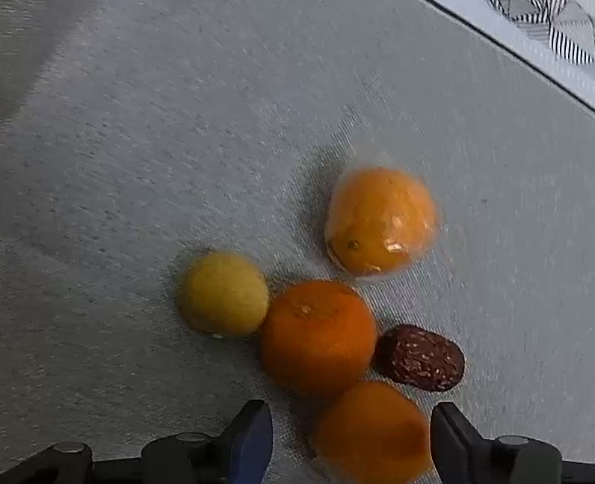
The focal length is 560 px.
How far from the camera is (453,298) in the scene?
218mm

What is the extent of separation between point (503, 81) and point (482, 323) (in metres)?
0.137

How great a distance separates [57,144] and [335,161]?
10.8 cm

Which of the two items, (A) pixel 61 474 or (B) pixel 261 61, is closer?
(A) pixel 61 474

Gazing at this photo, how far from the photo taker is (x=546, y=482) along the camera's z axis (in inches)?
3.22

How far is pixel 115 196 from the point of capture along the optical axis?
187 millimetres

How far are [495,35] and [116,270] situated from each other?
0.239m

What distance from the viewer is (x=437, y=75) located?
0.852ft

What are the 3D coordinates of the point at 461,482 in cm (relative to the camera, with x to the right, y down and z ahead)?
(3.2, 4.8, 10.1)

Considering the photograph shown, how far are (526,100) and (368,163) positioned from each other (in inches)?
4.56

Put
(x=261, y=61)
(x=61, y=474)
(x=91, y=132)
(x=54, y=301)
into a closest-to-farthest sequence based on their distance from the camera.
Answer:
(x=61, y=474) < (x=54, y=301) < (x=91, y=132) < (x=261, y=61)

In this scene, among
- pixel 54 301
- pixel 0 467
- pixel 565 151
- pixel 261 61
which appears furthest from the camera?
pixel 565 151

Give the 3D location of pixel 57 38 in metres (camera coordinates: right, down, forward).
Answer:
(-0.092, -0.078, 0.188)

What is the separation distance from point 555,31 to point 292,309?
0.262m

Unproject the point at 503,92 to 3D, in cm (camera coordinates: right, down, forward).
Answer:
(10.7, -8.0, 27.2)

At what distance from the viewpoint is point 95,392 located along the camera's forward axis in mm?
163

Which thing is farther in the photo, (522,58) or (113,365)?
(522,58)

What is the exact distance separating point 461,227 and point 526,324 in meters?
0.052

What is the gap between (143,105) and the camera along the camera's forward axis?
7.98 inches

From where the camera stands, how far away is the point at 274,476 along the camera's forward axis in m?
0.171

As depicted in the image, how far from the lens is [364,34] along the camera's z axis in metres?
0.253

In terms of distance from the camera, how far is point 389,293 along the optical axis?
0.209 meters

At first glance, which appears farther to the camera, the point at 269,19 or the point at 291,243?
the point at 269,19
